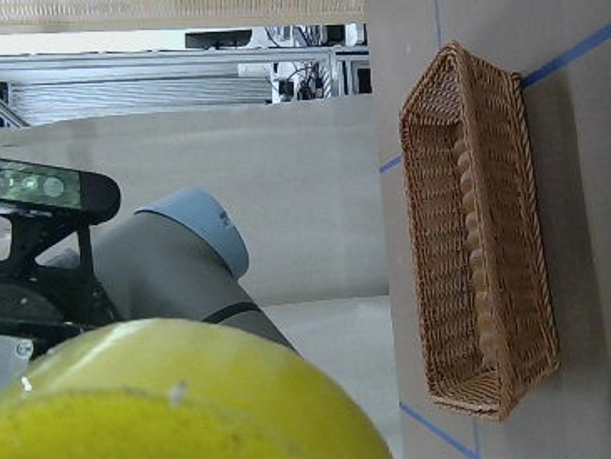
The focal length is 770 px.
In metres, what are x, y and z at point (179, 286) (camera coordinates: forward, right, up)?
(0.489, -0.080, -0.036)

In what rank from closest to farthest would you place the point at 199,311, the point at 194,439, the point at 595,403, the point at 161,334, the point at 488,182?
1. the point at 194,439
2. the point at 161,334
3. the point at 199,311
4. the point at 595,403
5. the point at 488,182

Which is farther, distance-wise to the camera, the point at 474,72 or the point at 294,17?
the point at 294,17

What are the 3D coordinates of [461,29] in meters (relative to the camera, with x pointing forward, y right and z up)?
(0.855, 0.175, 0.224)

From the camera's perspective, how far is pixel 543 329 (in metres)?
0.667

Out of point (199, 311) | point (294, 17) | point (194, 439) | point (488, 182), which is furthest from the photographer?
point (294, 17)

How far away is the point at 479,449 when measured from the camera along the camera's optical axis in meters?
0.898

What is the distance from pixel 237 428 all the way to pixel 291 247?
1.761 meters

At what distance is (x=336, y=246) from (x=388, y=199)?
63.2 centimetres

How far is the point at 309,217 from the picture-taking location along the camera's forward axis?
1894 mm

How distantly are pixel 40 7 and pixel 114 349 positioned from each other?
1.817 m

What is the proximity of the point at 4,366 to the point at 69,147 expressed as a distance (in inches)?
64.33

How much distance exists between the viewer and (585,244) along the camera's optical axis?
0.611 metres

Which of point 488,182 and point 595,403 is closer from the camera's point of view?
point 595,403

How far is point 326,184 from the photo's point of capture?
189.9 cm

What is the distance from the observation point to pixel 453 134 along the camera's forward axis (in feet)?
2.877

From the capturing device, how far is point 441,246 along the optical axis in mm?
871

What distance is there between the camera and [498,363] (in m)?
0.634

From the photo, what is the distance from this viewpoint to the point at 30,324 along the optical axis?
0.337 metres

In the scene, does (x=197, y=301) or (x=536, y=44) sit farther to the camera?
(x=536, y=44)

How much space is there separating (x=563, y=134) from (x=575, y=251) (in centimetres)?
9.7

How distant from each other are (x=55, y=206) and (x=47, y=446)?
0.935 ft

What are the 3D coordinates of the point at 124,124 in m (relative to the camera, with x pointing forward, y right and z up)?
(1.884, -0.442, 0.257)
